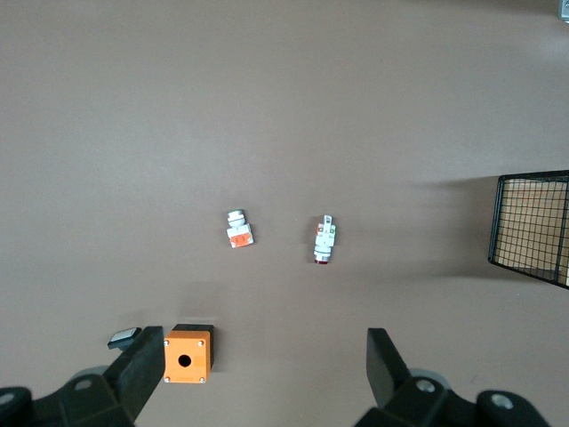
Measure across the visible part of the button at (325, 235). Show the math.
Actual size ≈ 8.4 cm
Edges: (322, 264), (328, 215)
Size in the image = √((328 − 322)² + (264 − 215)²) = 49 px
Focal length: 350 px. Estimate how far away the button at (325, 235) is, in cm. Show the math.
Depth = focal length × actual size ÷ size in the image = 350 × 8.4 ÷ 49 = 60.0 cm
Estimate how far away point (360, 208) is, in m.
0.612
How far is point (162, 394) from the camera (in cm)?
64.4
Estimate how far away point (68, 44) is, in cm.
59.1
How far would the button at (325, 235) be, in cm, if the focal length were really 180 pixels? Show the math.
Depth = focal length × actual size ÷ size in the image = 180 × 8.4 ÷ 49 = 30.9 cm
